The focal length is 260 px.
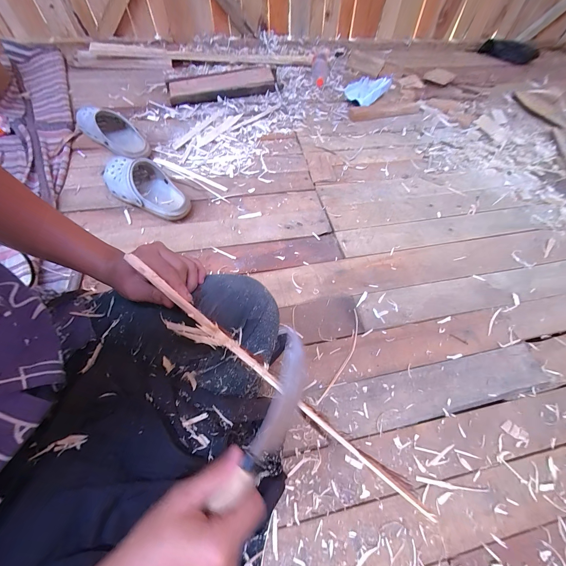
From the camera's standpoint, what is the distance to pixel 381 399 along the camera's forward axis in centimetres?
49.1

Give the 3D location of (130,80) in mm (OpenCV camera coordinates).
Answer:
(-566, -748, 991)

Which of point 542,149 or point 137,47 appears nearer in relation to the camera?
point 542,149

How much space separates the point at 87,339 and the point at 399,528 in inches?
21.11

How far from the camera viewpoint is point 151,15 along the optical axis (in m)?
1.075

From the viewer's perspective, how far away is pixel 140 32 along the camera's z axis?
3.664 feet

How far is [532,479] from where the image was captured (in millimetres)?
443

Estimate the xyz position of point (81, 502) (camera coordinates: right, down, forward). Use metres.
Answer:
(-0.196, 0.215, 0.244)

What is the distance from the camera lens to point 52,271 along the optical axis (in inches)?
22.51

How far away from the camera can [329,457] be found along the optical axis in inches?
17.30

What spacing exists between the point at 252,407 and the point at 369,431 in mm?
263

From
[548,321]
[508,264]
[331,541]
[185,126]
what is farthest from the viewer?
[185,126]

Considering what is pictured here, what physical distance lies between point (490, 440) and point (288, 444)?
0.371 metres

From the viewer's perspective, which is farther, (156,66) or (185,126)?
(156,66)

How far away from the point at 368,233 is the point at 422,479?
550 mm

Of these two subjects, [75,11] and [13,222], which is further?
[75,11]

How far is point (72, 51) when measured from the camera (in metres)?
1.016

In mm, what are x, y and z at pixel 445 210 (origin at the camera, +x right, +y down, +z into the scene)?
(474, -211, 783)

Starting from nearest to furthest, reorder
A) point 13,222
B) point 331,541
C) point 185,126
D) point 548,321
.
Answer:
point 13,222
point 331,541
point 548,321
point 185,126

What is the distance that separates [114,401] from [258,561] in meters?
0.323

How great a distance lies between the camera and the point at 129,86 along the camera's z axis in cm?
98.7

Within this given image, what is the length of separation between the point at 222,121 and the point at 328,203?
492 millimetres

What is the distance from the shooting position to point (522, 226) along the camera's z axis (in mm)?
771
